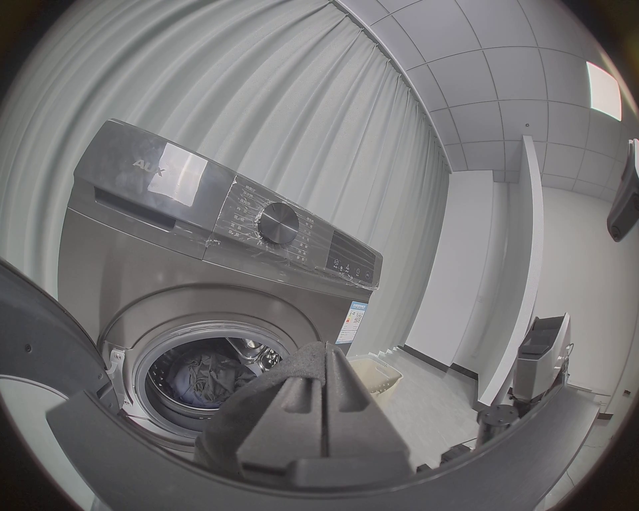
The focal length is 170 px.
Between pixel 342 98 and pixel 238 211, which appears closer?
pixel 238 211

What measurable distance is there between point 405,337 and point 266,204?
8.434 ft

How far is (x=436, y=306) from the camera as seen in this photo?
6.609ft

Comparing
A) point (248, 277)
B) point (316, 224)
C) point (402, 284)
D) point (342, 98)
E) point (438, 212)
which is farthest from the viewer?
point (438, 212)

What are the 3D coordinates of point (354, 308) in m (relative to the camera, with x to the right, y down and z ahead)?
(0.083, 0.125, 0.387)

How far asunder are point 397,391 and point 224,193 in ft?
5.530

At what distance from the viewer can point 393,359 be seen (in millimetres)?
1754

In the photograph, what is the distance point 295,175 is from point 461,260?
2411mm

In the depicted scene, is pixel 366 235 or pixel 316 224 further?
pixel 366 235

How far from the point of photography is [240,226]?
0.211 m

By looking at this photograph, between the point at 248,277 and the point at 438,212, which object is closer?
the point at 248,277

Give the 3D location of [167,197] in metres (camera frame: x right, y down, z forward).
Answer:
(-0.174, -0.067, 0.154)

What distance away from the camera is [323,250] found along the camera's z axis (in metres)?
0.301

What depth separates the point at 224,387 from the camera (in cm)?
35.6

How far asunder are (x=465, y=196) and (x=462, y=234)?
0.640m

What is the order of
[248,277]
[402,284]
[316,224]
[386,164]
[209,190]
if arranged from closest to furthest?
1. [209,190]
2. [248,277]
3. [316,224]
4. [386,164]
5. [402,284]

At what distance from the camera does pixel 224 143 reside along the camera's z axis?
1.866 ft

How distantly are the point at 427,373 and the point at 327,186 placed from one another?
2.208 metres

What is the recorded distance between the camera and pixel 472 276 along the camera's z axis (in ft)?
5.915

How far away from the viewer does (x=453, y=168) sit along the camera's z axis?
2.200 meters

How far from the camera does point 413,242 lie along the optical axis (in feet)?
5.472

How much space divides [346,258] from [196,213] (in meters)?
0.264

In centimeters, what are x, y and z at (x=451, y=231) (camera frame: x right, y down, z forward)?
(194.0, -34.6, 211.5)
